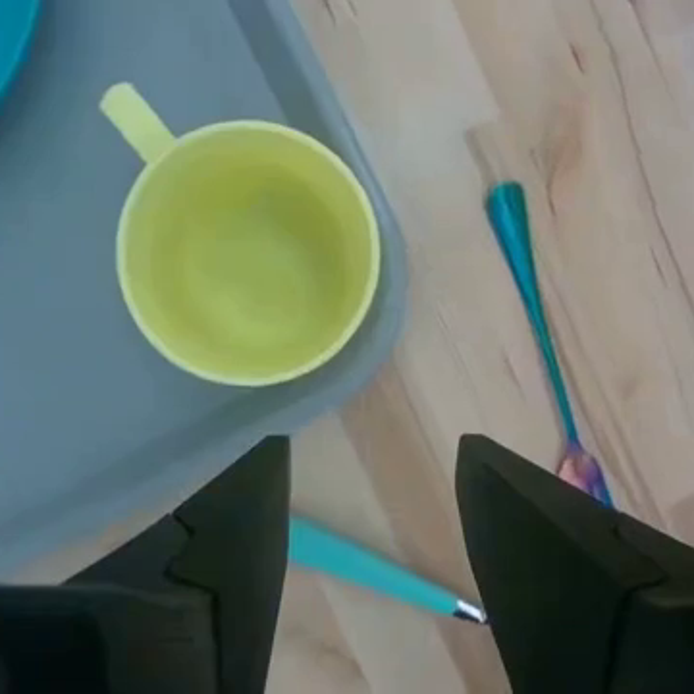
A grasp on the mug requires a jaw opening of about 8.6 cm.
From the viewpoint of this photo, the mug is 28.6 cm away.
